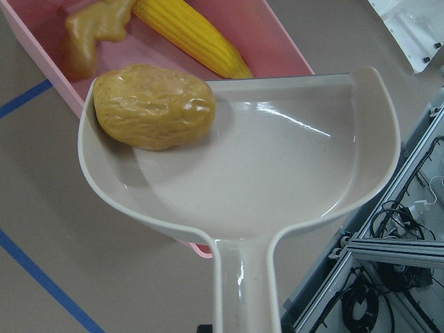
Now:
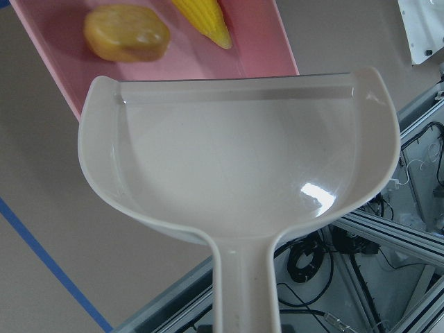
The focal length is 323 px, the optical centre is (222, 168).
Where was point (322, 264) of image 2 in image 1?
[380, 310]
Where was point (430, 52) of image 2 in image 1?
[427, 59]
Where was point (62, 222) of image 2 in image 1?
[122, 299]
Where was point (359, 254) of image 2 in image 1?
[413, 289]
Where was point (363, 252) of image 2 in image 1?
[416, 285]
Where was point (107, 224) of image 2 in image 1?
[169, 292]
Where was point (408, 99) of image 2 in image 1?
[424, 105]
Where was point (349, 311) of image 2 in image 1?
out of view
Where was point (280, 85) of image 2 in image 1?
[332, 86]
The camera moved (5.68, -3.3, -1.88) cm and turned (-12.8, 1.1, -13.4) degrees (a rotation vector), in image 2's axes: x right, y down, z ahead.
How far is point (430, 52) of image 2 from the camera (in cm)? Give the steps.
In image 1: (427, 59)
Lens distortion: small
With the camera's turn undone = (427, 59) rotated by (12.8, -1.1, 13.4) degrees = (466, 30)
Parallax in x = 466 - 430 = 36 px
Pixels from centre = 466 - 222 = 244 px
Depth = (focal length · move right - pixels from centre · move ahead) / parallax = (323 · 5.68 - 244 · (-1.88)) / 36 = (1834.64 - (-458.72)) / 36 = 2293.36 / 36 = 63.7 cm
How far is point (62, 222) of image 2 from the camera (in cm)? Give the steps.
In image 1: (122, 299)
Lens distortion: small
With the camera's turn undone = (122, 299) rotated by (12.8, -1.1, 13.4) degrees = (103, 196)
Parallax in x = 103 - 62 = 41 px
Pixels from centre = 103 - 222 = -119 px
Depth = (focal length · move right - pixels from centre · move ahead) / parallax = (323 · 5.68 - (-119) · (-1.88)) / 41 = (1834.64 - 223.72) / 41 = 1610.92 / 41 = 39.3 cm
